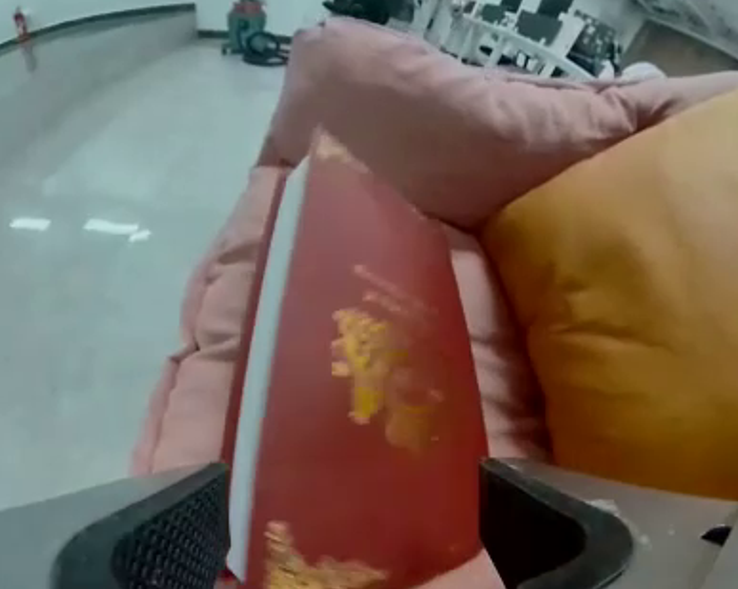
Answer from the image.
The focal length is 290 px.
Operator: is the surface at <548, 82> nearer to camera compared to the surface at <151, 183>
Robot: Yes
Operator: Please compare the surface at <205, 115> and the surface at <571, 101> and say which is nearer to the camera.
Robot: surface at <571, 101>
Operator: In terms of depth, which comes first from the camera: the surface at <86, 305> or the surface at <462, 155>?
Robot: surface at <462, 155>
